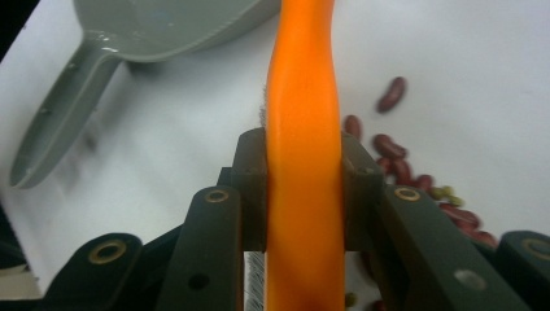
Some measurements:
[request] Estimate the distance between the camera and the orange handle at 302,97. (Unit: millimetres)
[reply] 71
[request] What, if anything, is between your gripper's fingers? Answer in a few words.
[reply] An orange handle
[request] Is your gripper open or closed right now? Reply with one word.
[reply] Closed
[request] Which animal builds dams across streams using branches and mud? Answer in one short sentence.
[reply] Beavers build dams across streams using branches and mud.
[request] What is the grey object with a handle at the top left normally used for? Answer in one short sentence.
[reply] It looks like a dustpan, which is used for collecting swept-up dirt and debris.
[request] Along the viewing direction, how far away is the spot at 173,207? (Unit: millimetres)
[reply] 168
